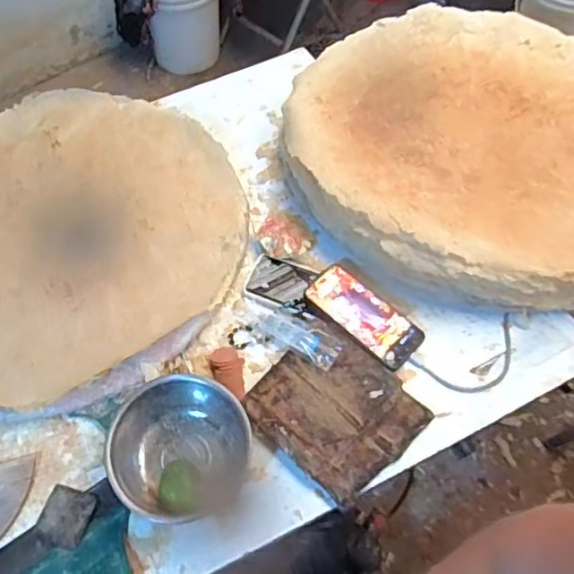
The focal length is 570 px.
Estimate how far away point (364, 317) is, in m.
0.774
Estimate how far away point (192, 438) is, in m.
0.646
